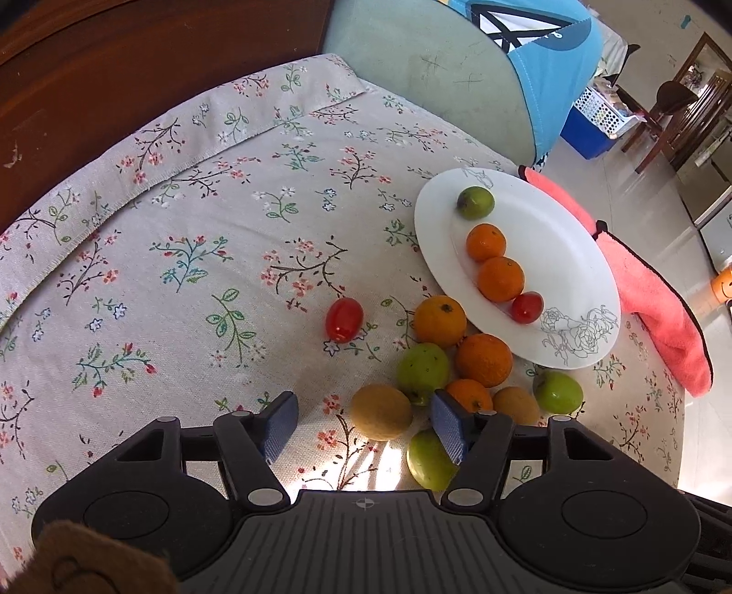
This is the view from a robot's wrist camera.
* **true width of the red tomato at pixel [344, 318]:** 20 millimeters.
* **depth at the green fruit at pixel [423, 370]:** 170 millimeters.
* **less depth (the red tomato at pixel [344, 318] vs the white plate):** The red tomato.
